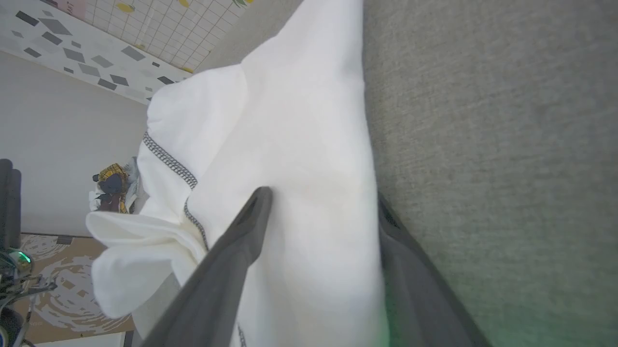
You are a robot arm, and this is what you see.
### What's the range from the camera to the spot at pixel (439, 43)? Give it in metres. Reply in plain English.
Measured from the camera, the spot at pixel (439, 43) is 0.092 metres away.

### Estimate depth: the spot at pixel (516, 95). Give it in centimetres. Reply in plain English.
In this image, the depth of the spot at pixel (516, 95) is roughly 7.1 centimetres.

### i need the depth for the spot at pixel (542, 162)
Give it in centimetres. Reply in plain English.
From the viewpoint of this photo, the spot at pixel (542, 162) is 6.3 centimetres away.

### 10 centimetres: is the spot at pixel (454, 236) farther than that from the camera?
no

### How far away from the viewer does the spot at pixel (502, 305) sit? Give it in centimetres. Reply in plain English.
The spot at pixel (502, 305) has a depth from the camera of 6.3 centimetres.

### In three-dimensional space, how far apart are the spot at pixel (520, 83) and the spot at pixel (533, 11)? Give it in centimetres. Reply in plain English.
The spot at pixel (520, 83) and the spot at pixel (533, 11) sit about 2.6 centimetres from each other.

